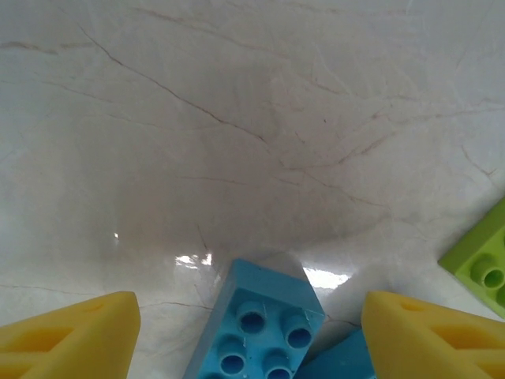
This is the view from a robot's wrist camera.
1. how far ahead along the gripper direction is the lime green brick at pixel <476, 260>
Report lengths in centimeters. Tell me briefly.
2.0 cm along the approach axis.
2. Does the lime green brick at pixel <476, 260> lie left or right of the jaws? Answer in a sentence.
It's right for the lime green brick at pixel <476, 260>.
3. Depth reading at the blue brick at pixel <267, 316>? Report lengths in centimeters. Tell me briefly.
Looks like 9.8 cm.
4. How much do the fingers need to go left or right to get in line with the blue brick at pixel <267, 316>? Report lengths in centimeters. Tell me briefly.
Approximately 0.5 cm right.
